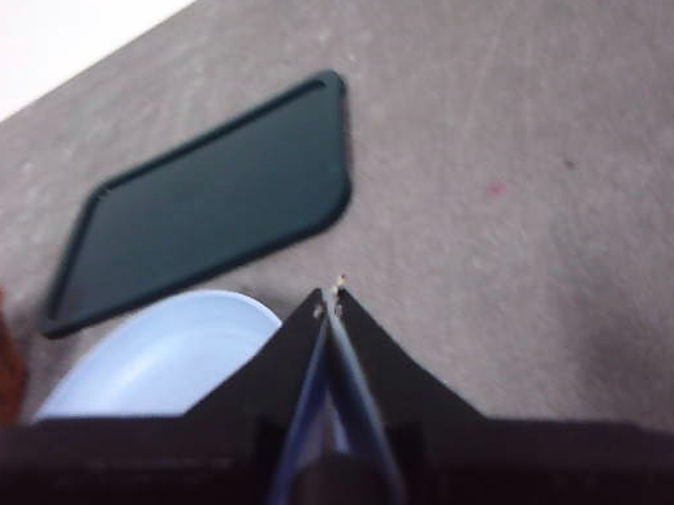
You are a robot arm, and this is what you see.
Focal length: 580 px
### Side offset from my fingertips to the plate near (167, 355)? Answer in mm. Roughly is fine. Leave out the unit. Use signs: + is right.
-99

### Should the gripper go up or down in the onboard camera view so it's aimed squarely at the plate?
down

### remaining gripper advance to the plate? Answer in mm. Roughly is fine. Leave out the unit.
193

